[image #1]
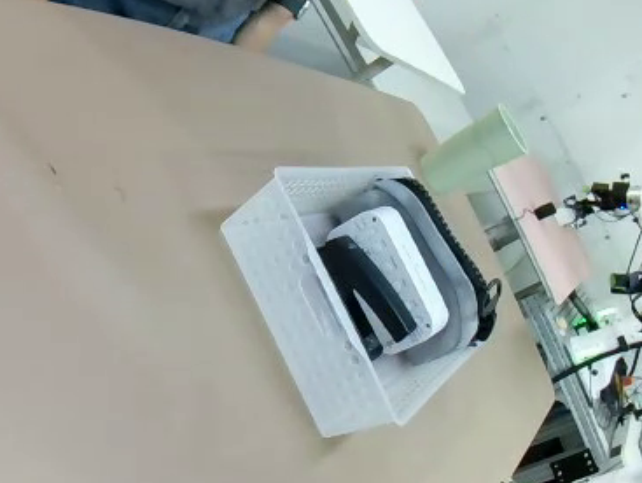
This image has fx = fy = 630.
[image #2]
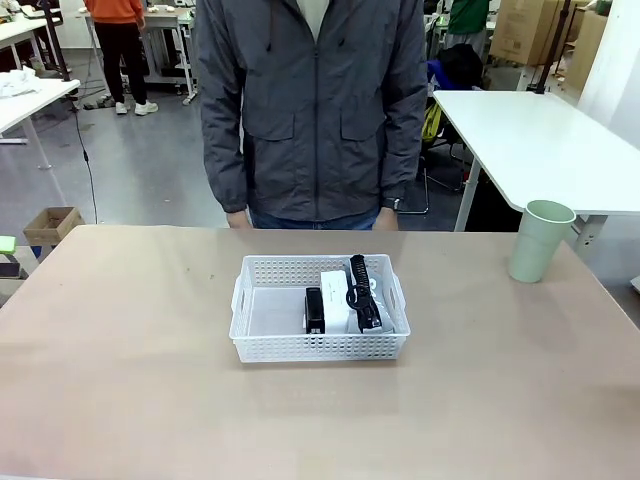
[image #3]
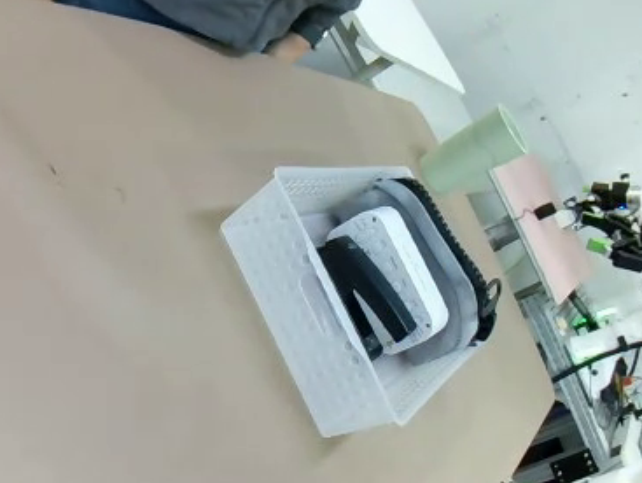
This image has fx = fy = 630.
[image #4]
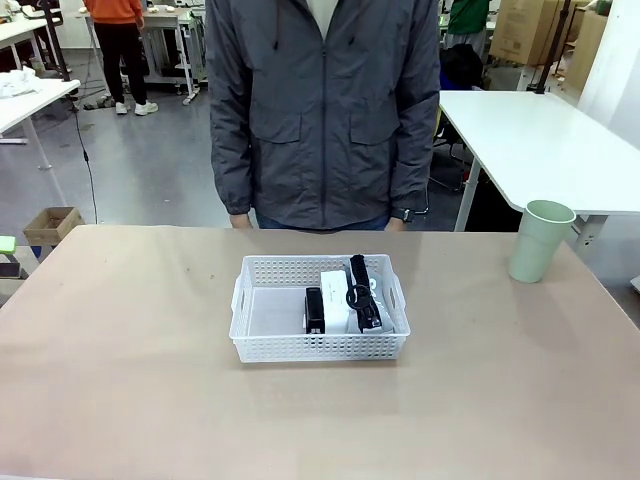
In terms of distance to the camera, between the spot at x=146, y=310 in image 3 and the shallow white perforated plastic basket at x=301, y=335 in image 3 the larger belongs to the shallow white perforated plastic basket at x=301, y=335 in image 3.
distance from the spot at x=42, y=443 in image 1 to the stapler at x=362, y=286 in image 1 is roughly thirty-five centimetres
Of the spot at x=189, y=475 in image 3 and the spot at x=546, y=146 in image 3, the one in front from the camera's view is the spot at x=189, y=475 in image 3.
